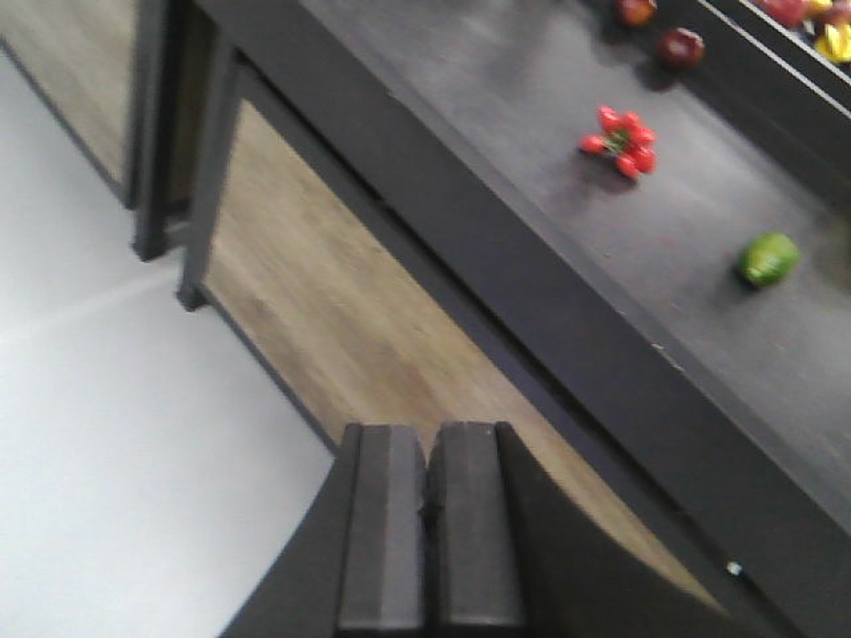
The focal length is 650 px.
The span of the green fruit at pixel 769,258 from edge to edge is 4.9 cm.
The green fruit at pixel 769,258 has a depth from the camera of 70.8 cm.
